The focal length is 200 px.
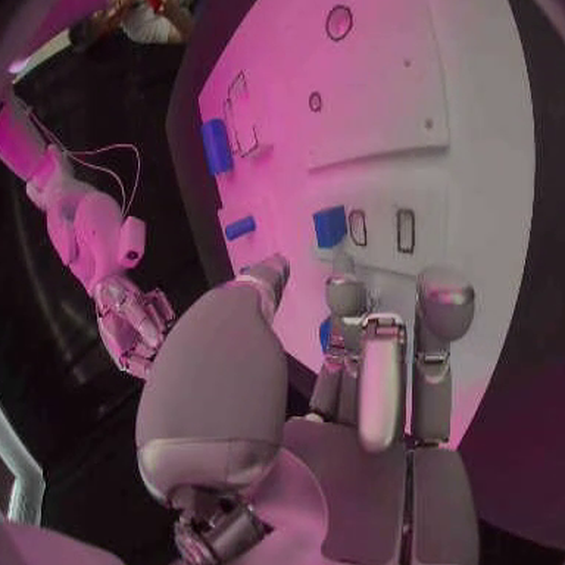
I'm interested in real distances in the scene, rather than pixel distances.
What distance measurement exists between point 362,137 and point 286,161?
3.41 inches

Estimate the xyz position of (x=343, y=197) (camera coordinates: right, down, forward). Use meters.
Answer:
(0.048, -0.055, 0.149)

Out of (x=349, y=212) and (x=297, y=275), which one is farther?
(x=297, y=275)

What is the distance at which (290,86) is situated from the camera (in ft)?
0.473

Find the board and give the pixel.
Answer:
(430, 84)

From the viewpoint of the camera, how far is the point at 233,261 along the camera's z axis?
1.145ft

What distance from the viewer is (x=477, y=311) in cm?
9.2

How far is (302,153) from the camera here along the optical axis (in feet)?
0.538

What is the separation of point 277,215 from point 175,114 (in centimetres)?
43.0

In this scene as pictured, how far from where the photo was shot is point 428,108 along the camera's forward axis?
0.078 meters

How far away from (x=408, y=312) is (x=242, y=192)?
240 millimetres

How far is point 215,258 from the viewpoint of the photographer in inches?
19.05

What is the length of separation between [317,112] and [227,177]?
19.5 centimetres

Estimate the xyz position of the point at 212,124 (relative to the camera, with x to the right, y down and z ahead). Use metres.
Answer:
(-0.097, -0.173, 0.233)

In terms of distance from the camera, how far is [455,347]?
0.117 metres

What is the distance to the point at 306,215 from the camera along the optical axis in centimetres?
18.8
